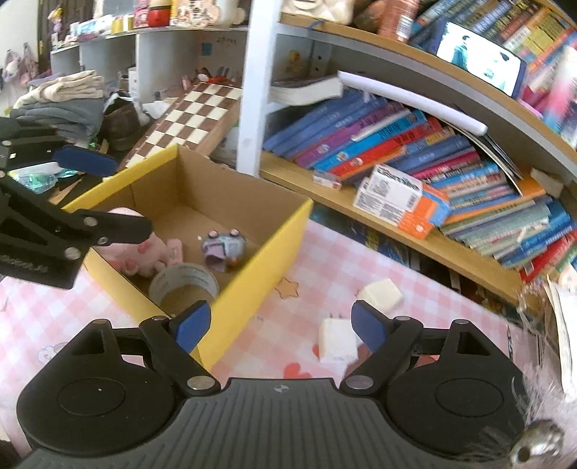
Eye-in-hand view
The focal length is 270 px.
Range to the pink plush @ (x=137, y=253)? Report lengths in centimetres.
~28.2 cm.
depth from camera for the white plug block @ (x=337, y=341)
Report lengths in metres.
~0.294 m.
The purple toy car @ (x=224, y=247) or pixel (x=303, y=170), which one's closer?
The purple toy car @ (x=224, y=247).
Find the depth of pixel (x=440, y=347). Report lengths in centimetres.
~7.2 cm.
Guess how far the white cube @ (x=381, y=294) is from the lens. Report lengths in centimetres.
~35.1 cm.
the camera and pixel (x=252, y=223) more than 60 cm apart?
No.
